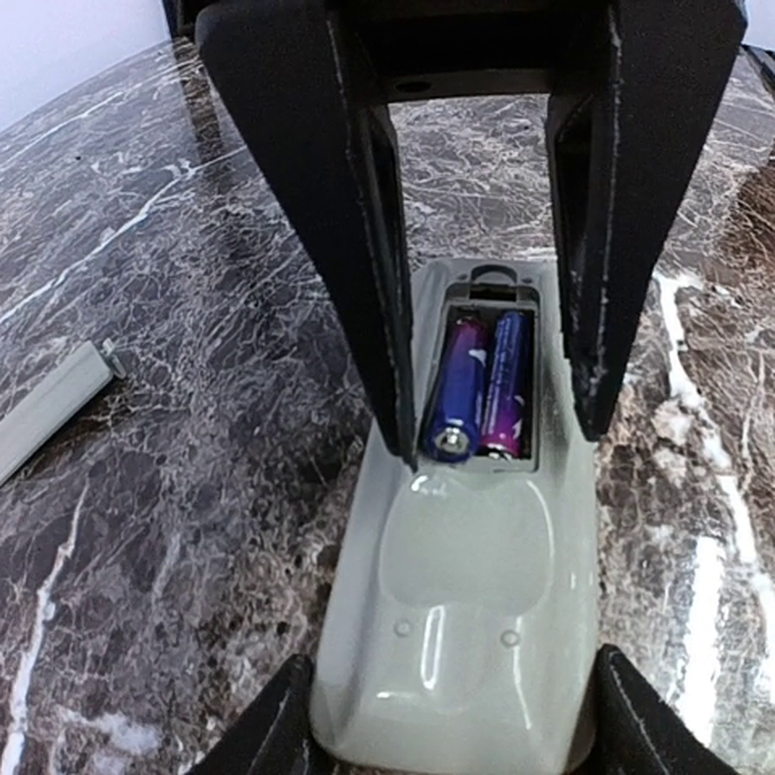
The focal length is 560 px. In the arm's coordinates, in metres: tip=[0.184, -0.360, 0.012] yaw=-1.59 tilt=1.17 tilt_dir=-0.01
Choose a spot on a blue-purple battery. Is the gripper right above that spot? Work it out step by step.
Blue-purple battery: pixel (452, 436)
Spot straight below the gripper: (455, 683)
Offset right in the image: about 0.000 m
Offset up in the image: about 0.042 m
Image right, in the arm's axes = (cos(yaw), sin(yaw)) = (cos(-1.59), sin(-1.59)) = (-0.019, -1.000)
Image up, in the arm's axes = (-sin(yaw), cos(yaw)) = (1.000, -0.019)
Move = offset right * image right + offset up * image up = 0.000 * (-0.019, -1.000) + 0.042 * (1.000, -0.019) = (0.042, -0.001) m
New position = tip + move = (0.184, -0.360) + (0.042, -0.001) = (0.226, -0.361) m
Distance to move = sqrt(0.042^2 + (-0.001)^2) = 0.042 m
Lined up (within 0.02 m)? 0.042 >= 0.02, so no
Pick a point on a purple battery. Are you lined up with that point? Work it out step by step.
Purple battery: pixel (507, 407)
Spot straight below the gripper: (455, 683)
Offset right in the image: about 0.011 m
Offset up in the image: about 0.051 m
Image right, in the arm's axes = (cos(yaw), sin(yaw)) = (cos(-1.59), sin(-1.59)) = (-0.019, -1.000)
Image up, in the arm's axes = (-sin(yaw), cos(yaw)) = (1.000, -0.019)
Move = offset right * image right + offset up * image up = 0.011 * (-0.019, -1.000) + 0.051 * (1.000, -0.019) = (0.051, -0.012) m
New position = tip + move = (0.184, -0.360) + (0.051, -0.012) = (0.235, -0.372) m
Distance to move = sqrt(0.051^2 + (-0.012)^2) = 0.052 m
Lined up (within 0.02 m)? 0.052 >= 0.02, so no
